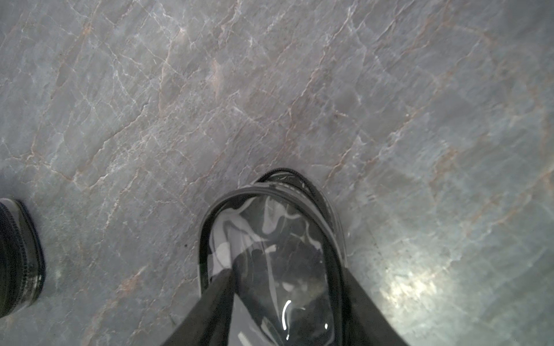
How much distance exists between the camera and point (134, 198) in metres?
0.157

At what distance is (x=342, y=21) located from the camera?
118 millimetres

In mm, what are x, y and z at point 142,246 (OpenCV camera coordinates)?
(-108, 57, 154)

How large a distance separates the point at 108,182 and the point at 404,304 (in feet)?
0.750

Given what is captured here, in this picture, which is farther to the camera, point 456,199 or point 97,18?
point 97,18

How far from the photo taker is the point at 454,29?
4.04 inches

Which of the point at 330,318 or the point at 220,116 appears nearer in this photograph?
the point at 330,318

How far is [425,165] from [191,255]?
15.9 centimetres

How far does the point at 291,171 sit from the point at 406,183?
64 millimetres

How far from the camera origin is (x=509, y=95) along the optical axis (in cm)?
9.6

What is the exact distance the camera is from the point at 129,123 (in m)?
0.160

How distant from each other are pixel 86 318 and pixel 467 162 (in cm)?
29.8

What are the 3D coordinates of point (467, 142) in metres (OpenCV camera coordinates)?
(0.097, -0.014, 0.100)

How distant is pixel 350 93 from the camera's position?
0.115m

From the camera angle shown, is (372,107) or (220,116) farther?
(220,116)

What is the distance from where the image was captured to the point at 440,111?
0.339ft

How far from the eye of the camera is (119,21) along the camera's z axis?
16.6 cm
